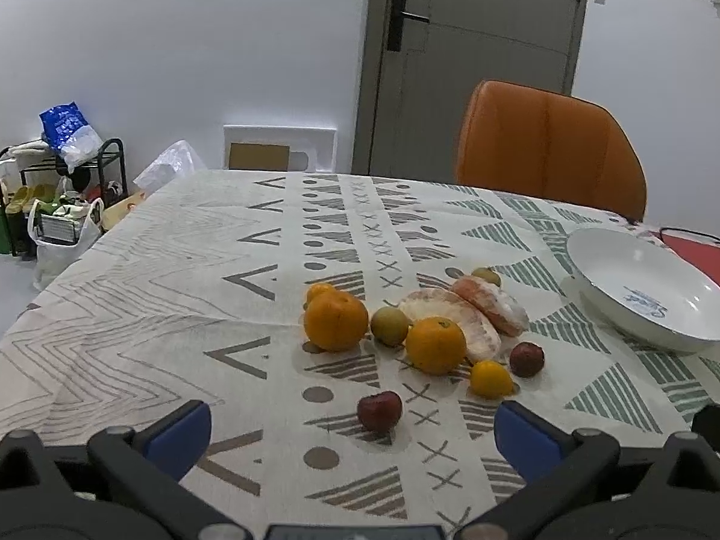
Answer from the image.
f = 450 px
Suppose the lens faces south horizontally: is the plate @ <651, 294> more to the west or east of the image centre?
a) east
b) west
b
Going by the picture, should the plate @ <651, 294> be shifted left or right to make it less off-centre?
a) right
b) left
b
